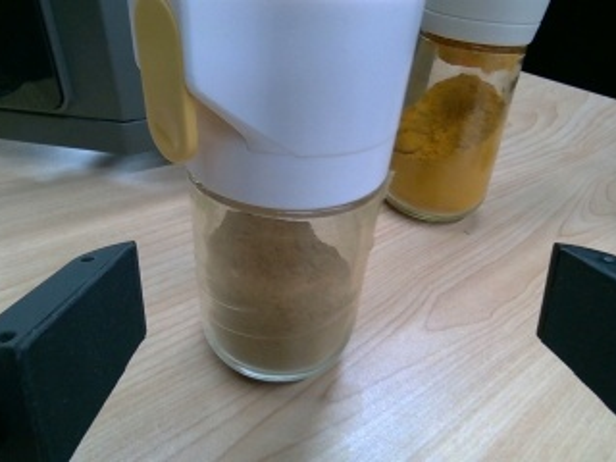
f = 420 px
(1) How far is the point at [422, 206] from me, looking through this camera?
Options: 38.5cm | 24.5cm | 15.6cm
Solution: 24.5cm
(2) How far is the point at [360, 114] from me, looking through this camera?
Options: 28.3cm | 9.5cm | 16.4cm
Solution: 9.5cm
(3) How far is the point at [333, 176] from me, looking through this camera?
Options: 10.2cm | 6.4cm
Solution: 10.2cm
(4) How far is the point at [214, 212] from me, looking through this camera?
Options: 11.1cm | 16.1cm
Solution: 11.1cm
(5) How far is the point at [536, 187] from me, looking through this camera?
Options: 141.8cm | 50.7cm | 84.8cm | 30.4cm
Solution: 30.4cm
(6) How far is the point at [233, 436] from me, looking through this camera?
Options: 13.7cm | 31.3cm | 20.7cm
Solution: 13.7cm
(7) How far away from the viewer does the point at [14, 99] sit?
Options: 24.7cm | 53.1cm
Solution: 24.7cm
